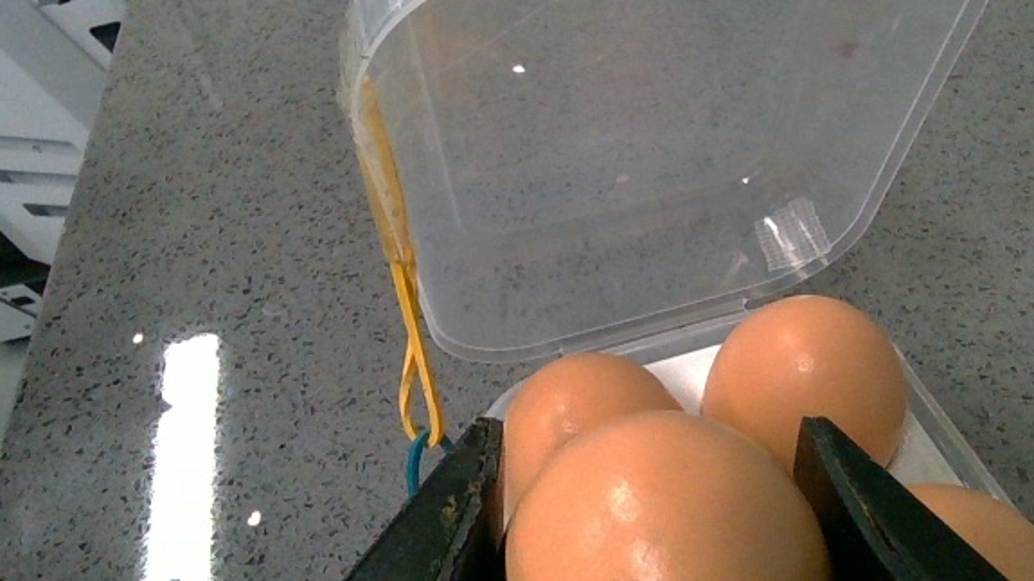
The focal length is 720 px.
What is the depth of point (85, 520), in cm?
19.0
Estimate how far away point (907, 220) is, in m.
0.253
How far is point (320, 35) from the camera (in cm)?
35.9
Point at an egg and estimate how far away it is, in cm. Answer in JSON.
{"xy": [669, 569], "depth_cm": 6.9}
